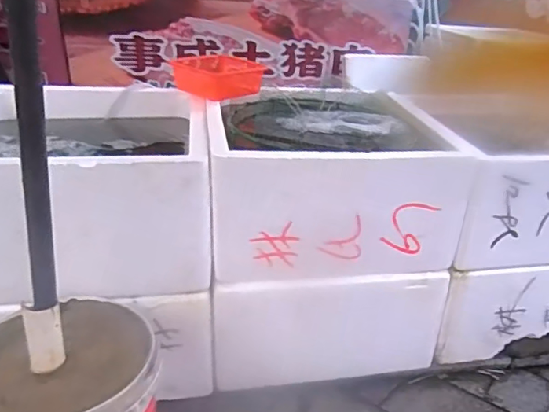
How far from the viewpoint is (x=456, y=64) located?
263.6 cm

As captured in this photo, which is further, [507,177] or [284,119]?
[284,119]

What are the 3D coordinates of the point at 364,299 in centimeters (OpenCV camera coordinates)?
(20.5, 21.3, 113.6)

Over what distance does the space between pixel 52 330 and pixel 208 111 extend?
606mm

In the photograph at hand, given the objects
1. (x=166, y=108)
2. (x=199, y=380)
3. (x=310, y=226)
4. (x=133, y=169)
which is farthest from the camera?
(x=166, y=108)

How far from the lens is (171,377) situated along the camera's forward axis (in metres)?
1.164

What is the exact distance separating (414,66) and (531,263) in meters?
1.727

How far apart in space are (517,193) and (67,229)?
3.063ft

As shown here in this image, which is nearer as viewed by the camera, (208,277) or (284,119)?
(208,277)

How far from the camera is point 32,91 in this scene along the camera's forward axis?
26.60 inches

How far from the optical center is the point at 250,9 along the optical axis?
2.310 m

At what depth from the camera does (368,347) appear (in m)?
1.191

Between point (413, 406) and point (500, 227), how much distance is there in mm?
477

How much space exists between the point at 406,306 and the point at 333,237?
0.264 m

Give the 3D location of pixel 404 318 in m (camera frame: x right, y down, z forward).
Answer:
(0.309, 0.267, 1.173)

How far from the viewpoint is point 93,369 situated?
89.9 cm

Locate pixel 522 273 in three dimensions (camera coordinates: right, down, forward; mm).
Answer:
(605, 164, 1179)

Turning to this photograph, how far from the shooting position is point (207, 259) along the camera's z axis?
1.073 meters

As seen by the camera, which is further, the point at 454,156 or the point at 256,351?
the point at 256,351

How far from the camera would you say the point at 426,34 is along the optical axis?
102.32 inches

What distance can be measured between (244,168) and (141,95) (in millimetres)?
593

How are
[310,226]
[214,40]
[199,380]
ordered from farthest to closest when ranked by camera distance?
[214,40] → [199,380] → [310,226]

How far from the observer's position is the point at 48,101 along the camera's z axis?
1322 millimetres
